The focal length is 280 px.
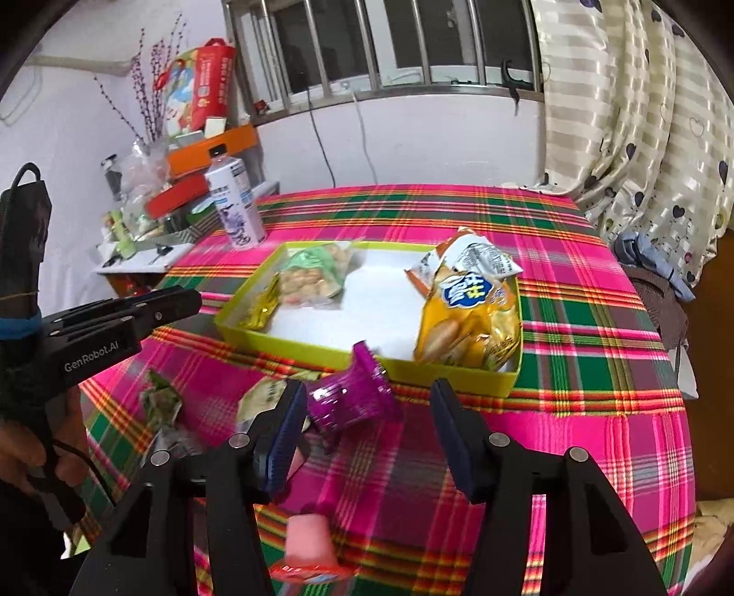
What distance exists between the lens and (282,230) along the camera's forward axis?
0.476 m

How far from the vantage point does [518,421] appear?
17.2 centimetres

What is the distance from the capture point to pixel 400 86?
1.815 ft

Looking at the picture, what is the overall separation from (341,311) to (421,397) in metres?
0.122

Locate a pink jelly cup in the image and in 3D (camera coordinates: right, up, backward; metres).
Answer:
(308, 541), at (-0.032, -0.127, -0.115)

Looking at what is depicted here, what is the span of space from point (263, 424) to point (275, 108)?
94.1cm

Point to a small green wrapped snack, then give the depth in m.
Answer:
(161,399), 0.193 m

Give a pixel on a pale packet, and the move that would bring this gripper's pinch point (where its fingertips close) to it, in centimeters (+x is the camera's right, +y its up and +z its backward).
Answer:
(262, 399), offset (-8.0, -3.0, -6.8)

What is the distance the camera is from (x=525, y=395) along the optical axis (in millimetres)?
186

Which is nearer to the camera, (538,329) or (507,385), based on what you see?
(507,385)

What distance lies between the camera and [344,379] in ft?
0.592

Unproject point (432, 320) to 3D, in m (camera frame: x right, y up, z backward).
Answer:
(0.045, -0.006, -0.186)

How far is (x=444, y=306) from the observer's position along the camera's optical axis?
7.33 inches

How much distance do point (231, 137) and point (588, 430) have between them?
36.77 inches

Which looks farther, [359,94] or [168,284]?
[359,94]

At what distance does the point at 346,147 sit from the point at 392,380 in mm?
721

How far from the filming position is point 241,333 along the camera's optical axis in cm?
24.8

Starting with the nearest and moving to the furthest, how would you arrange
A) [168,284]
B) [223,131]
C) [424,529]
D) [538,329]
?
[424,529]
[538,329]
[168,284]
[223,131]

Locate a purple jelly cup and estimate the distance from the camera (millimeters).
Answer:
(353, 394), 177 millimeters

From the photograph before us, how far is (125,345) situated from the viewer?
0.096m

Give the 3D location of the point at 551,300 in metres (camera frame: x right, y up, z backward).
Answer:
(0.196, 0.012, -0.253)
